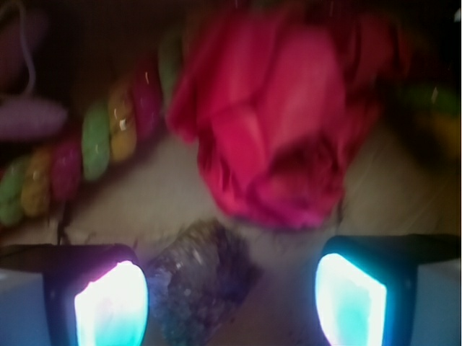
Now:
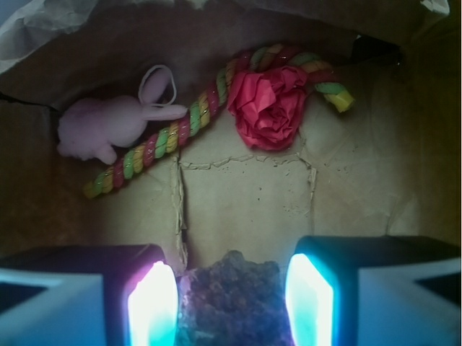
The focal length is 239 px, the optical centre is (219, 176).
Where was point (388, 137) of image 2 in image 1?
out of view
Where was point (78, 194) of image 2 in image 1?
out of view
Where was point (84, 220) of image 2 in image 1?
out of view
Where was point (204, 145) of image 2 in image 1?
[126, 199]
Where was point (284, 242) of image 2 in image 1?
out of view
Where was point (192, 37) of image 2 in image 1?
out of view
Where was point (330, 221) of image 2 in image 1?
out of view
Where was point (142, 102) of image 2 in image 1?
out of view
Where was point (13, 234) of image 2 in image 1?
out of view
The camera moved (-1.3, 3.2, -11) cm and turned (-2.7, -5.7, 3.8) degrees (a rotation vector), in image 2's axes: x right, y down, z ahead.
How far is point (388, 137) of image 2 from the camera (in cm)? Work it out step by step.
Same point in image 1: out of view, so can't triangulate
Depth ≈ 17.7 cm
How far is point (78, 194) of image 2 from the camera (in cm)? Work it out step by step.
Same point in image 1: out of view, so can't triangulate
Depth ≈ 20.5 cm
